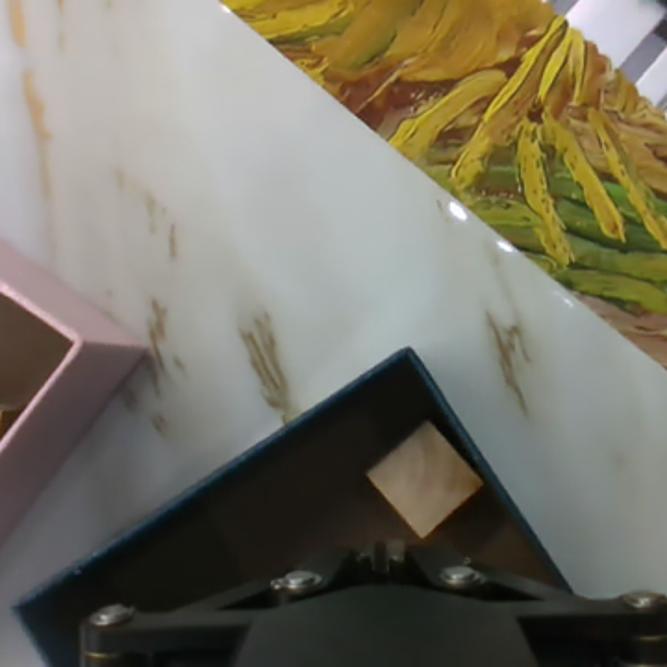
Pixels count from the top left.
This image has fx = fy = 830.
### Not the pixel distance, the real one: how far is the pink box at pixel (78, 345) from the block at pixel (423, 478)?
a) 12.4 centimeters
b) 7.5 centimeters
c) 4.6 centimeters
a

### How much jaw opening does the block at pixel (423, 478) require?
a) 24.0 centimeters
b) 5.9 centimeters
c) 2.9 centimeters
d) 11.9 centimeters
c

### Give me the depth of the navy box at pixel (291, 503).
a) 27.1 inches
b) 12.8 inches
b

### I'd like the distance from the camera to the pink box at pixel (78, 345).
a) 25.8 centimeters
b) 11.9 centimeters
a

